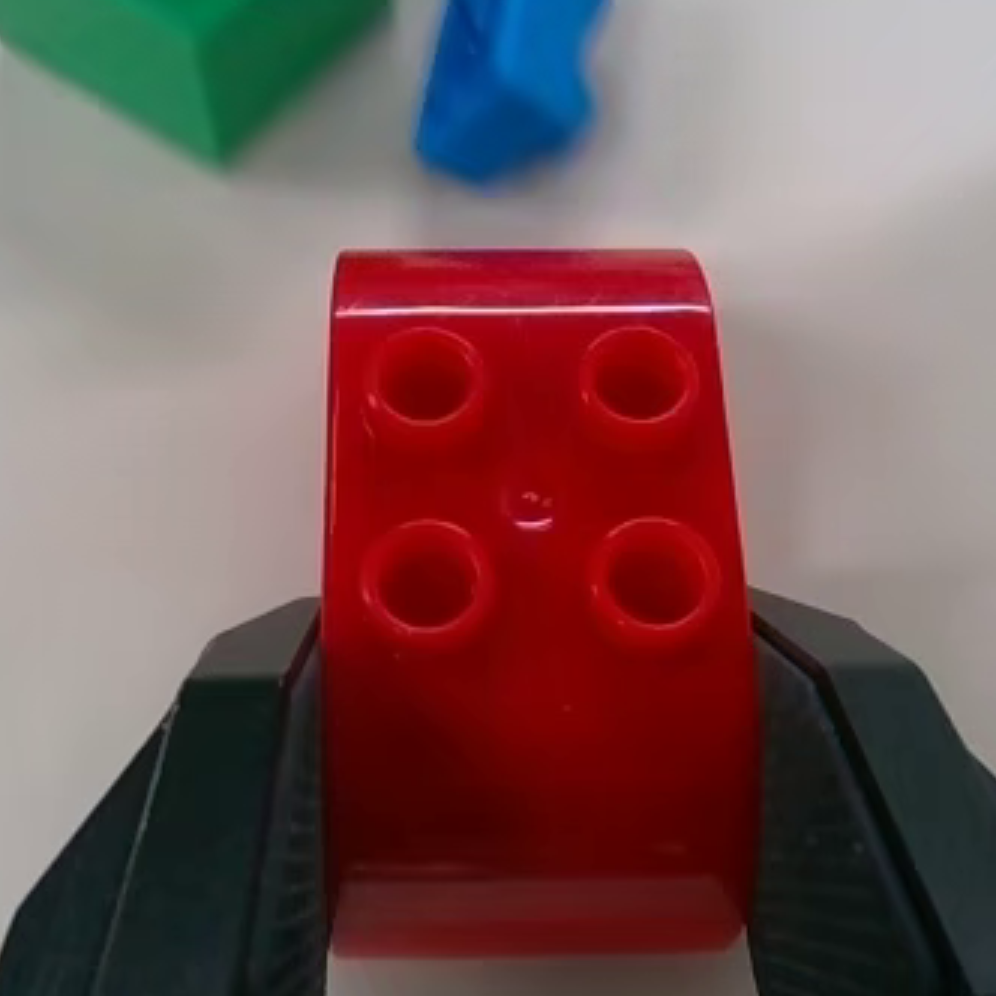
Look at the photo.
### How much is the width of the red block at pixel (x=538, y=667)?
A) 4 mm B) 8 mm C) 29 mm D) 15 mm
C

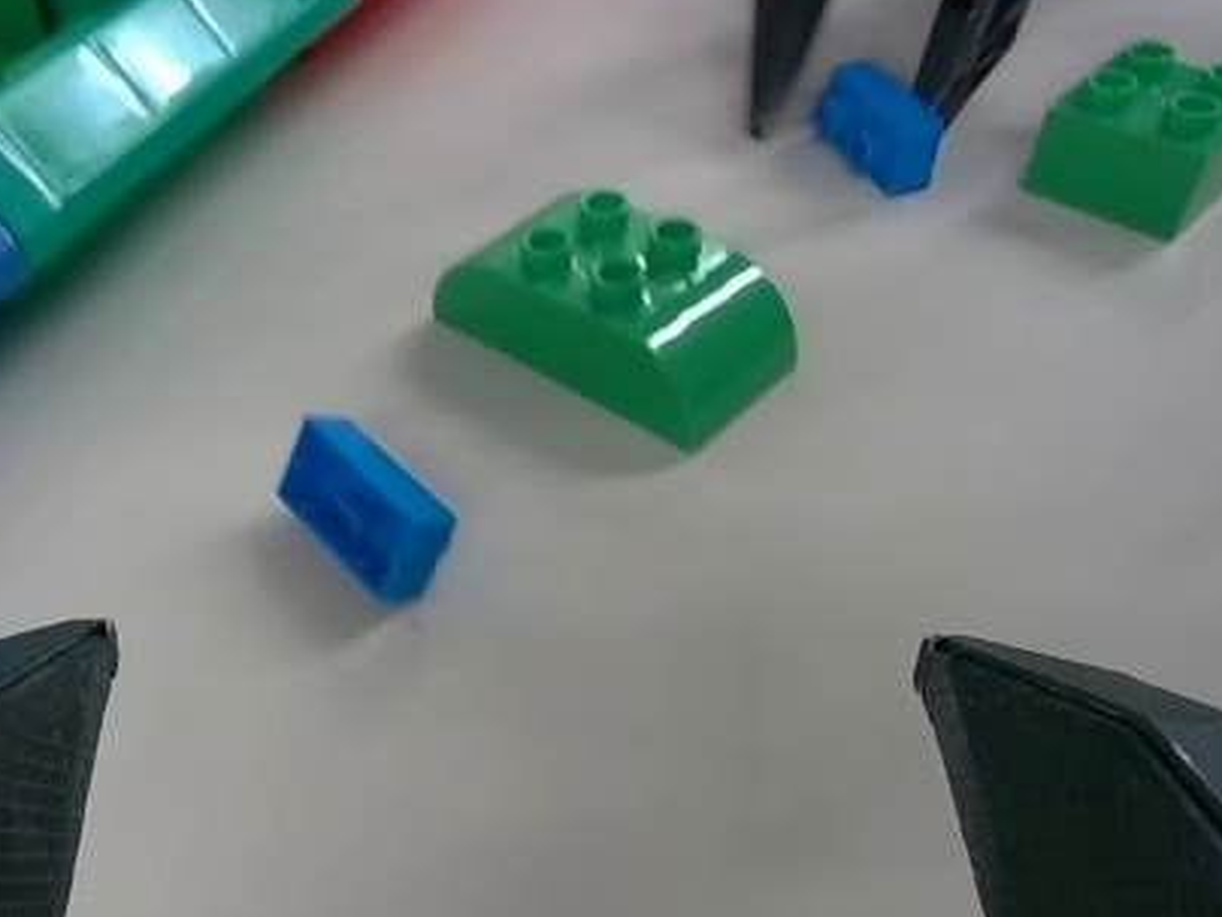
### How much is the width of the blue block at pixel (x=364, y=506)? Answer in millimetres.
17 mm

